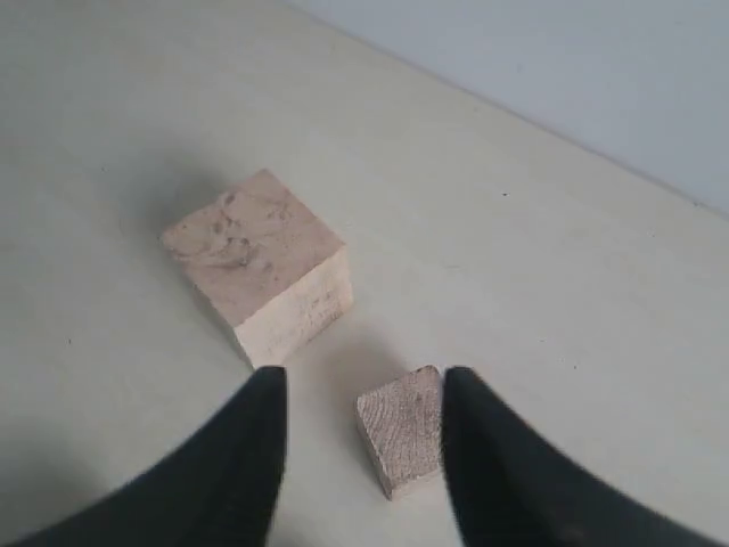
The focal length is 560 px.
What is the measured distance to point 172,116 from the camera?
460mm

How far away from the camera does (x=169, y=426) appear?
0.336m

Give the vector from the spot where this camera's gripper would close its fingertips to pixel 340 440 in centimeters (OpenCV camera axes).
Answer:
(-1.3, 7.7, 20.7)

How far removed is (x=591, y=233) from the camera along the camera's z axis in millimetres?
388

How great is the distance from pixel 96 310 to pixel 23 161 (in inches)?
6.17

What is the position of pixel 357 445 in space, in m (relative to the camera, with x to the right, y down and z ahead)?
(-0.003, 0.111, 0.325)

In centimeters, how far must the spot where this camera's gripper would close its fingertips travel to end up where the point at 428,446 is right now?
17.2

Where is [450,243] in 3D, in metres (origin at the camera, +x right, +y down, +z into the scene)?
(0.061, -0.007, 0.389)

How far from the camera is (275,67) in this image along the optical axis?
0.483m

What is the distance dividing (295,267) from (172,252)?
0.070m

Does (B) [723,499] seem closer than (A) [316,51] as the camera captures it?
Yes

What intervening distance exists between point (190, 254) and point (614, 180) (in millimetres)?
298

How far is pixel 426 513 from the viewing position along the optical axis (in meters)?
0.306

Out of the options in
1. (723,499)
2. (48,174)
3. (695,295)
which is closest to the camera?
(723,499)

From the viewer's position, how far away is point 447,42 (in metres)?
0.429

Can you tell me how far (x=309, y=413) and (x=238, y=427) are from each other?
0.838 ft

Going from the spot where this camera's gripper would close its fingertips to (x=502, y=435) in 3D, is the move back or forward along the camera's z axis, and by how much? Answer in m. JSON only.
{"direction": "back", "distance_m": 0.032}

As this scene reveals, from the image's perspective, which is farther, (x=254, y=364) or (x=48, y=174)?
(x=48, y=174)

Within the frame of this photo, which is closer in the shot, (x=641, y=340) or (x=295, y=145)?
(x=641, y=340)

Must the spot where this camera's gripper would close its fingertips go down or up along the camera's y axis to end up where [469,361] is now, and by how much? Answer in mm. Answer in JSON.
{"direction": "down", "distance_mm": 35}

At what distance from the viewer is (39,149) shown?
1.472 ft

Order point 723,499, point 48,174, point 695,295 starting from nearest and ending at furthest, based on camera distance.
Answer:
1. point 723,499
2. point 695,295
3. point 48,174

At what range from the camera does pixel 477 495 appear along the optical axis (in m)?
0.092

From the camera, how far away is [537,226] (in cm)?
39.2

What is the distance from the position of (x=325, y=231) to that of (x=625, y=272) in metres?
0.205

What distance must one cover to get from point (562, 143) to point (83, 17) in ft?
1.456

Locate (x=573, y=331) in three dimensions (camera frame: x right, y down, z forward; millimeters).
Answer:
(132, 49, 353)
